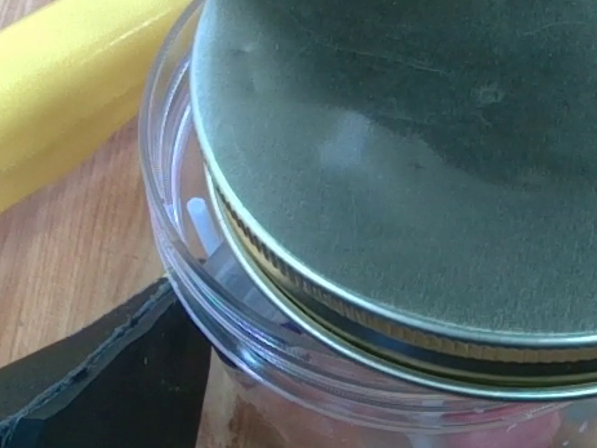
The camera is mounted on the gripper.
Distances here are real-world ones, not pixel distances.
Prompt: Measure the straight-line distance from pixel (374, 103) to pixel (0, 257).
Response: 11.8 cm

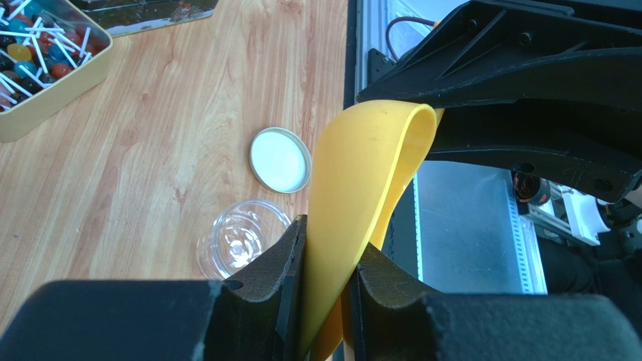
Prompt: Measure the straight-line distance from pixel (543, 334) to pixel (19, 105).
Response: 31.9 cm

